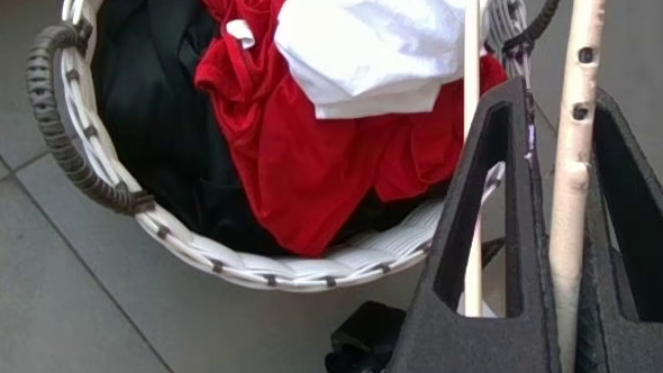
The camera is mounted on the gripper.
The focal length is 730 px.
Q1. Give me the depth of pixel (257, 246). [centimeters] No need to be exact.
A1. Roughly 63 centimeters.

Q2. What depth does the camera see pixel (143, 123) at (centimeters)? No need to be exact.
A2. Roughly 59 centimeters.

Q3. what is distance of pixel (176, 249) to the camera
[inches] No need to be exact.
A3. Roughly 22 inches.

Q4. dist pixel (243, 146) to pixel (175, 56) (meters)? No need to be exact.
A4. Roughly 0.09 meters.

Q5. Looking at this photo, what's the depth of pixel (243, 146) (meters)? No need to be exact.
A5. Roughly 0.58 meters.

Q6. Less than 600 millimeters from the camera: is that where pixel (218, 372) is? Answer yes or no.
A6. No.

